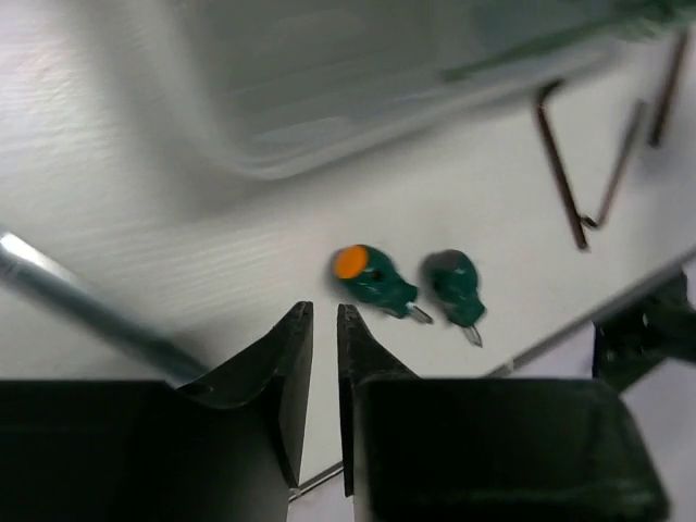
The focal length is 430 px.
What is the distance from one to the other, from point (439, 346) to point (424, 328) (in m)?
0.023

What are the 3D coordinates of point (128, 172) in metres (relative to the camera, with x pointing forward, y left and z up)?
(0.203, 0.101, 0.044)

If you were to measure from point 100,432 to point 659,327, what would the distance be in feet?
1.865

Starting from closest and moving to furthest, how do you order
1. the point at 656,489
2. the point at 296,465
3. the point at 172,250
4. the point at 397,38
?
the point at 656,489 → the point at 296,465 → the point at 172,250 → the point at 397,38

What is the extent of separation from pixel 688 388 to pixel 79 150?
0.787m

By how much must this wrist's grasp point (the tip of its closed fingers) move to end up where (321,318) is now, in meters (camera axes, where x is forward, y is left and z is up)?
(0.121, 0.006, -0.017)

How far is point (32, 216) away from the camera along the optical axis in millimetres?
186

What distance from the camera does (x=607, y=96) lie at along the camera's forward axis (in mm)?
398

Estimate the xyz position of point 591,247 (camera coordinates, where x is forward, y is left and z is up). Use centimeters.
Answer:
(42.3, -25.1, 1.8)

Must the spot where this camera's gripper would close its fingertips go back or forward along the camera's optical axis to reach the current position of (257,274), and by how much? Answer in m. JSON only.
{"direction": "forward", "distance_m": 0.095}

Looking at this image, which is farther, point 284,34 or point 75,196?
point 284,34

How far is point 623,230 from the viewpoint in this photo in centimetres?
45.1

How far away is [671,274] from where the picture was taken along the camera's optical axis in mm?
519

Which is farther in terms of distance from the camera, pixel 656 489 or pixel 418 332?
pixel 418 332

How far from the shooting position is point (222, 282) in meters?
0.235

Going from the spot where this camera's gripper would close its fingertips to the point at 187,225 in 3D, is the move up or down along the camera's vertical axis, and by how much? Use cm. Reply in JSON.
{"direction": "up", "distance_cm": 3.7}

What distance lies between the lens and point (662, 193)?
0.484 m

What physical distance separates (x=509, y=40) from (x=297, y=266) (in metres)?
0.236

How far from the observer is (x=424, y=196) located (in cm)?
30.0

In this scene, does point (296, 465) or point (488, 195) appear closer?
point (296, 465)

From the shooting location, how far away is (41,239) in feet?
0.621

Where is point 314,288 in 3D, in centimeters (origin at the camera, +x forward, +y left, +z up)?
(26.5, 1.5, -1.5)

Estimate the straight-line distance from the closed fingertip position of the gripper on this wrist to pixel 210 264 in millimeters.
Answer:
104

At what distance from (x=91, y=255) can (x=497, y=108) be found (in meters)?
0.292

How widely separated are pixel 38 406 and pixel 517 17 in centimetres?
38.1

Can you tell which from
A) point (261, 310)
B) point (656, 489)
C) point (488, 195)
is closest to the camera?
point (656, 489)

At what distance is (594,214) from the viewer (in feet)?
1.366
